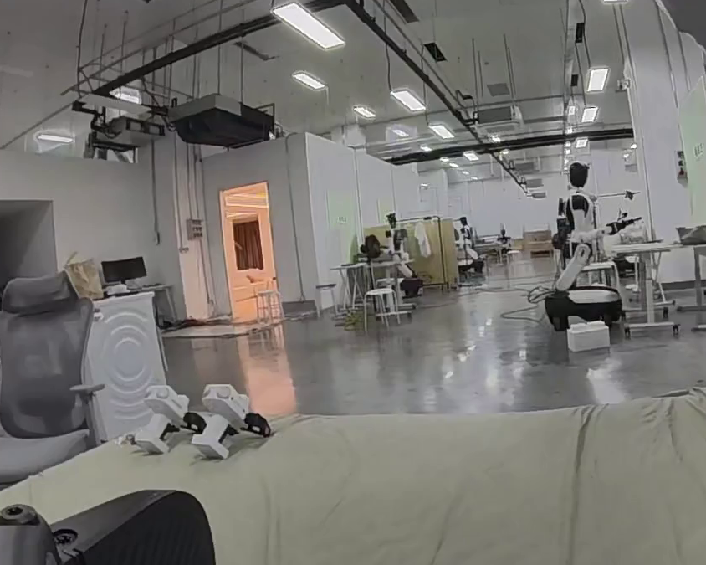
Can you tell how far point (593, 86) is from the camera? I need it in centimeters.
636.8 centimeters

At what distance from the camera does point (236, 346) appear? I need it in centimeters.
595.1 centimeters

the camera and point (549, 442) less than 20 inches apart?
no

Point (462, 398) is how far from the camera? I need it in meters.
2.865 meters

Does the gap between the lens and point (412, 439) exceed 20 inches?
yes

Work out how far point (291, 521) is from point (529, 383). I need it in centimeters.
241.9 centimeters

